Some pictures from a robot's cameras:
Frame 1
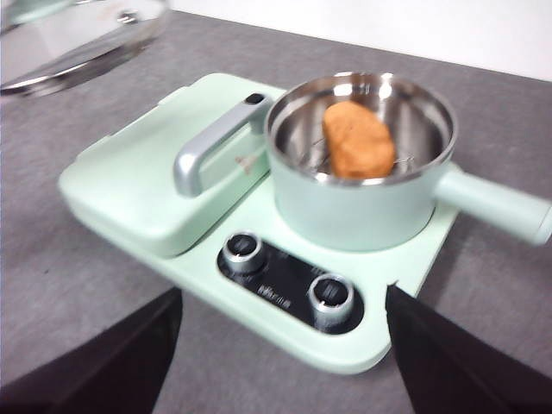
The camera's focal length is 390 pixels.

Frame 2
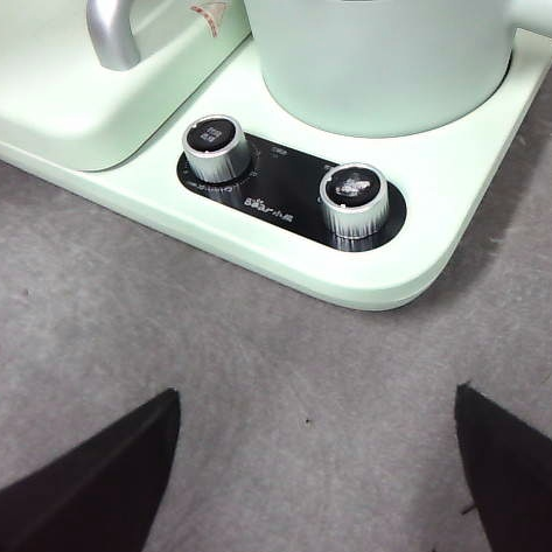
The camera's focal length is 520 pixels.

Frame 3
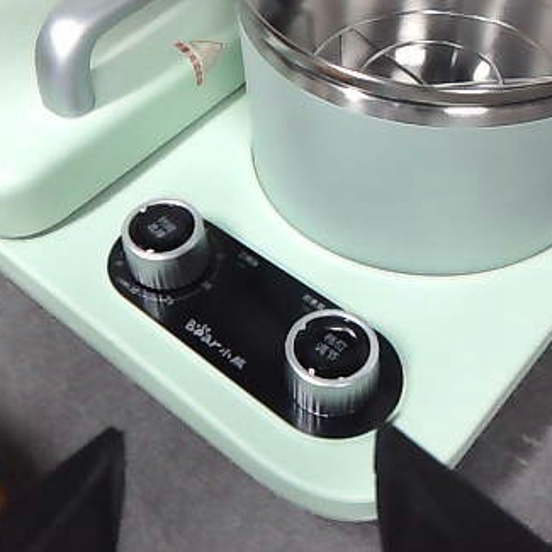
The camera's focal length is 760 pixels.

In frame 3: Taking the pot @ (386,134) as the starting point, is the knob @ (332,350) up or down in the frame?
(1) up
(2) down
(2) down
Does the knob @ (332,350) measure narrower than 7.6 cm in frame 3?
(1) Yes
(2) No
(1) Yes
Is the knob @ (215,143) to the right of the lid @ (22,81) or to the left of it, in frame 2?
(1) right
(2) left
(1) right
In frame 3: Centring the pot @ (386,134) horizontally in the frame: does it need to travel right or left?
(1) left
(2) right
(1) left
